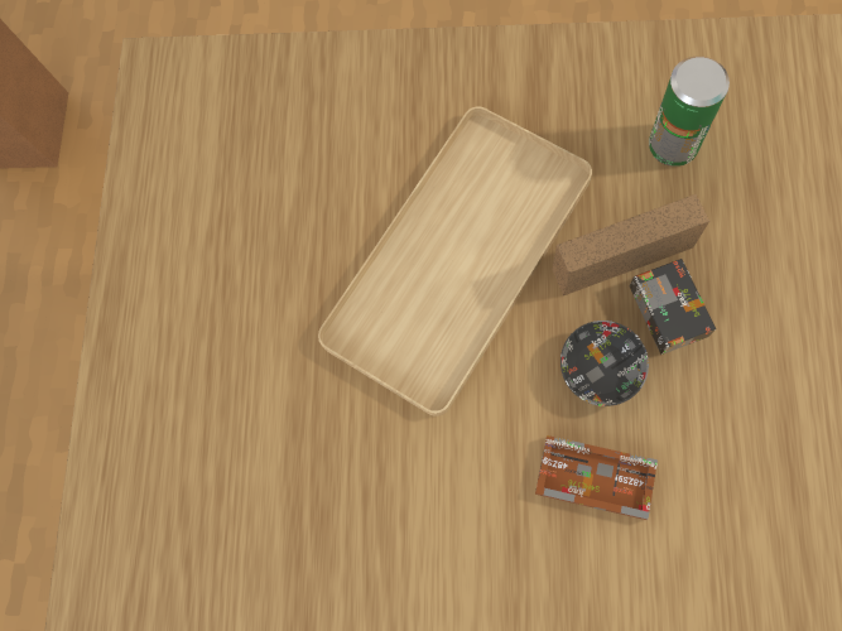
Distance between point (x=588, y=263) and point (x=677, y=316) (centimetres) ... 10.4
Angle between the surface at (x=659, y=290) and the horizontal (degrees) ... 0
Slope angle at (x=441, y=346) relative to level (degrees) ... 0
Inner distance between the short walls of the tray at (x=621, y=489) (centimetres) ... 9.2
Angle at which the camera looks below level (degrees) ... 73
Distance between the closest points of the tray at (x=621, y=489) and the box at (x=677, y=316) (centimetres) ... 10.4
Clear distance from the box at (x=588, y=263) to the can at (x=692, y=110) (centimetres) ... 6.2
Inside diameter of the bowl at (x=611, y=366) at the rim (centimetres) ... 8.1
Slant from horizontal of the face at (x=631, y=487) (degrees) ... 0
